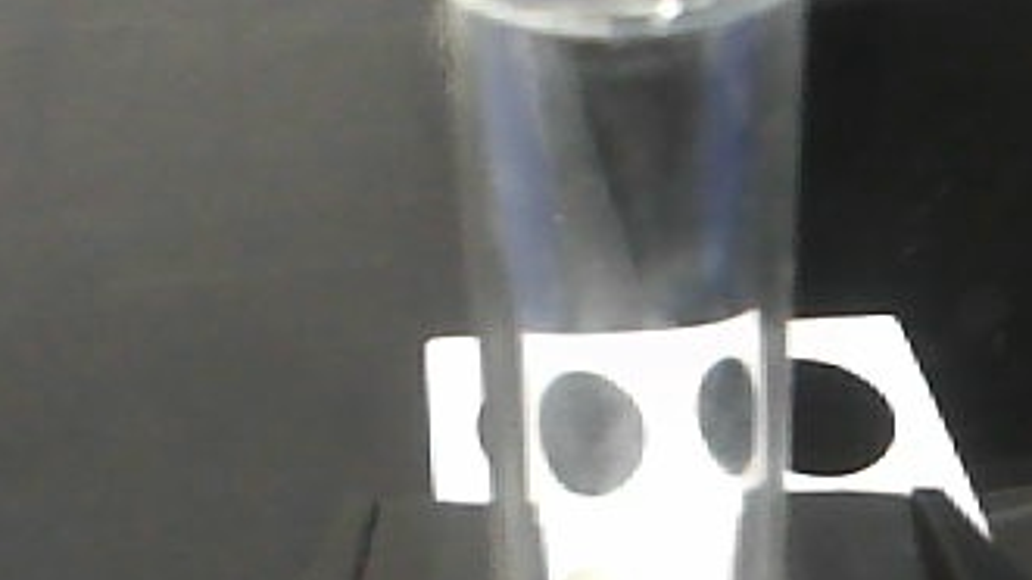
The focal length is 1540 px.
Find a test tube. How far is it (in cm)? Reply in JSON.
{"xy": [625, 7], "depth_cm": 8.5}
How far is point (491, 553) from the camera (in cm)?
10.4
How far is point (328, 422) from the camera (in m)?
0.34
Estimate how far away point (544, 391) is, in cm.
9.5
